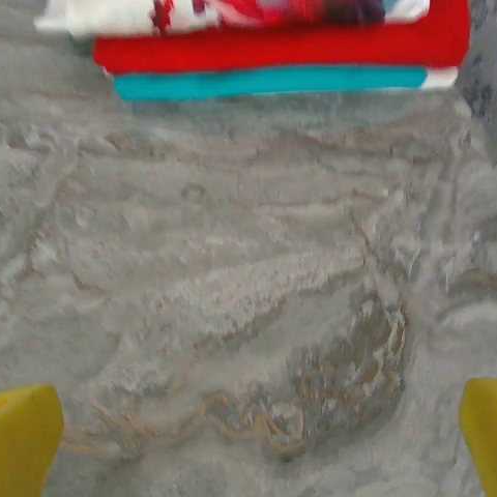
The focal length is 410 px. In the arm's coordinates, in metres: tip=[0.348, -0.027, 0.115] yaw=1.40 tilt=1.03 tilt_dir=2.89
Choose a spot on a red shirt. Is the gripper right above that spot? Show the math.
Red shirt: pixel (276, 50)
Spot straight below the gripper: (233, 454)
Error right in the picture ≈ 0.020 m
Error up in the picture ≈ 0.229 m
Picture right, in the arm's axes = (cos(yaw), sin(yaw)) = (cos(1.40), sin(1.40)) = (0.170, 0.985)
Picture up, in the arm's axes = (-sin(yaw), cos(yaw)) = (-0.985, 0.170)
Move = error right × picture right + error up × picture up = 0.020 × (0.170, 0.985) + 0.229 × (-0.985, 0.170) = (-0.222, 0.059) m
Goal = tip + move = (0.348, -0.027) + (-0.222, 0.059) = (0.126, 0.032) m
Length of the move = √((-0.222)² + 0.059²) = 0.230 m
Lined up (within 0.02 m)? 0.230 ≥ 0.02, so no
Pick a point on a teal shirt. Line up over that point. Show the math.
Teal shirt: pixel (267, 81)
Spot straight below the gripper: (233, 454)
Error right in the picture ≈ 0.016 m
Error up in the picture ≈ 0.218 m
Picture right, in the arm's axes = (cos(yaw), sin(yaw)) = (cos(1.40), sin(1.40)) = (0.170, 0.985)
Picture up, in the arm's axes = (-sin(yaw), cos(yaw)) = (-0.985, 0.170)
Move = error right × picture right + error up × picture up = 0.016 × (0.170, 0.985) + 0.218 × (-0.985, 0.170) = (-0.212, 0.053) m
Goal = tip + move = (0.348, -0.027) + (-0.212, 0.053) = (0.136, 0.026) m
Length of the move = √((-0.212)² + 0.053²) = 0.219 m
Lined up before moving (within 0.02 m)? 0.219 ≥ 0.02, so no
